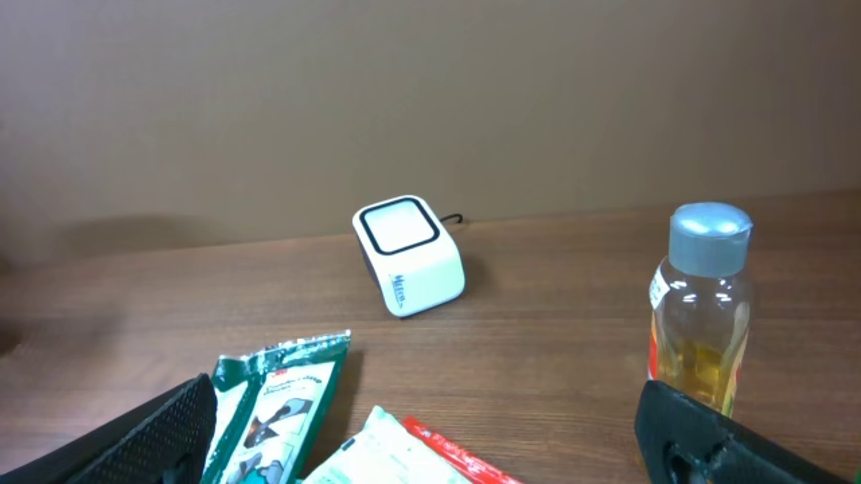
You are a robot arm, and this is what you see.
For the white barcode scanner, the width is 3.6 inches.
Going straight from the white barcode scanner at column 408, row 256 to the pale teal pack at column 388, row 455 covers 8.1 inches.
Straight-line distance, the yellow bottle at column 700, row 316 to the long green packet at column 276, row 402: 11.3 inches.
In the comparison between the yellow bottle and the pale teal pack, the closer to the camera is the yellow bottle.
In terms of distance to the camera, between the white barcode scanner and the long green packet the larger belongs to the white barcode scanner.
